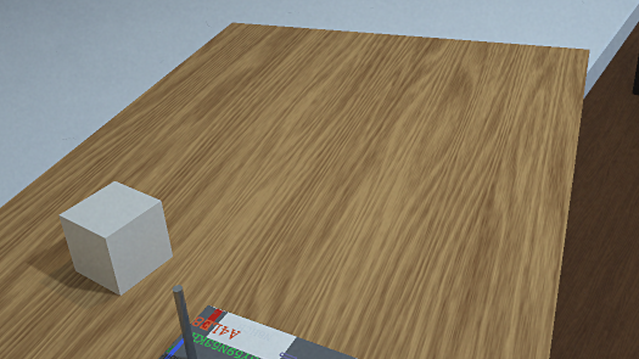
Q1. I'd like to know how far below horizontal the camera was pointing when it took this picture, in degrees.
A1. roughly 33°

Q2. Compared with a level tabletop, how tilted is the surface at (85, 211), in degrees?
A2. roughly 0°

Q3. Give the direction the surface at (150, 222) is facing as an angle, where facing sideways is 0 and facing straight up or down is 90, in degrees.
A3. roughly 0°

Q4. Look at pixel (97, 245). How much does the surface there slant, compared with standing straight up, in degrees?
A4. roughly 0°

